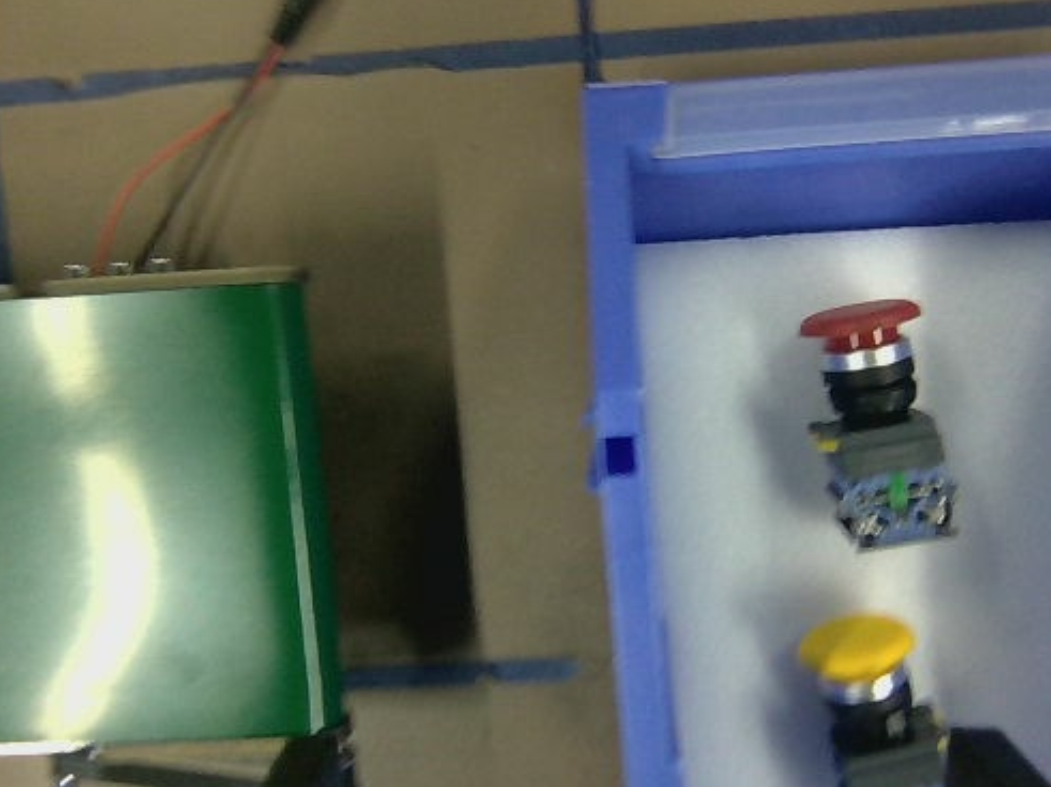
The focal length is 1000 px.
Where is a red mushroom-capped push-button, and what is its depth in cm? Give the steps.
Position in the image: (867, 323)
Opposite edges: (806, 336), (920, 315)
Size in the image = sqrt((920 - 806)^2 + (336 - 315)^2) = 116 px
Physical size: about 3.6 cm
Distance = focal length * physical size / size in the image = 1000 * 3.6 / 116 = 31.0 cm
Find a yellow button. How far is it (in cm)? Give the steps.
Position in the image: (853, 649)
Opposite edges: (799, 649), (910, 649)
Size in the image = 910 - 799 = 111 px
Physical size: about 3.6 cm
Distance = focal length * physical size / size in the image = 1000 * 3.6 / 111 = 32.4 cm
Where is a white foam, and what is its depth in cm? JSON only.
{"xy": [1028, 610], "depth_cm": 35.2}
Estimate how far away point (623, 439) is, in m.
0.247
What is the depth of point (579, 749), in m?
0.399
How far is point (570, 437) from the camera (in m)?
0.387
